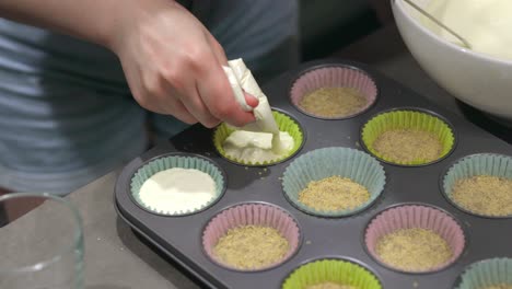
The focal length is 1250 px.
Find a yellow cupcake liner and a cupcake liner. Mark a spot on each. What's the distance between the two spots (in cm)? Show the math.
Yellow cupcake liner: pixel (407, 124), depth ≈ 95.7 cm
Cupcake liner: pixel (333, 168), depth ≈ 92.6 cm
Difference across the image ≈ 6.7 cm
Depth difference = 95.7 - 92.6 = 3.1 cm
Total distance = √(difference across the image² + depth difference²) = √(6.7² + 3.1²) = 7.4 cm
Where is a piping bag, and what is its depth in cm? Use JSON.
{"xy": [263, 107], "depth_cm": 90.3}
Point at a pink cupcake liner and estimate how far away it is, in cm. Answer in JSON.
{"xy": [416, 221], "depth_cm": 87.7}
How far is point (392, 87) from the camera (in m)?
0.971
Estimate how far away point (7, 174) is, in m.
1.067
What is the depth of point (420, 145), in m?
0.941
